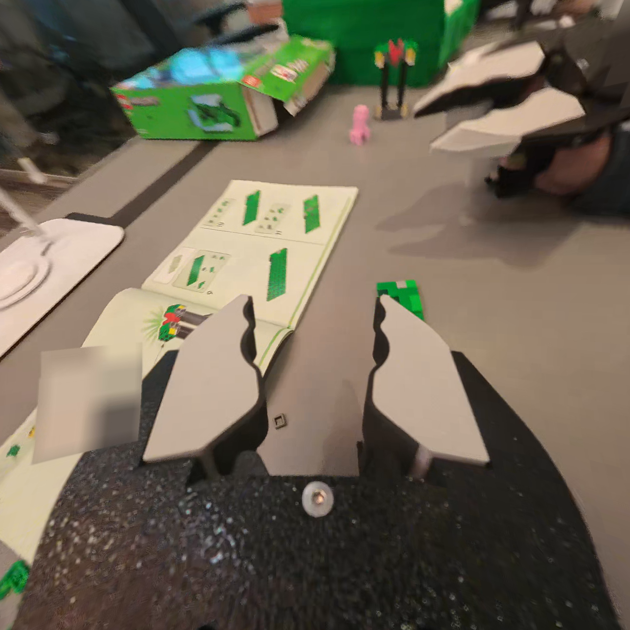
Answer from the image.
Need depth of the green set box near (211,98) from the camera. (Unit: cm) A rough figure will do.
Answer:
The camera is 40 centimetres from the green set box near (211,98).
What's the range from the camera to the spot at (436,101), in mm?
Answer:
200 millimetres, roughly.
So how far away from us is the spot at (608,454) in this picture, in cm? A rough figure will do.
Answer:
About 15 centimetres from the camera.
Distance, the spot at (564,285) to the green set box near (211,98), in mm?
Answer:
I get 506 millimetres.
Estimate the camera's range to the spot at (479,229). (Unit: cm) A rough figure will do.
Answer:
About 26 centimetres.
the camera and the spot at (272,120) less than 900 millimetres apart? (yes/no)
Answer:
yes
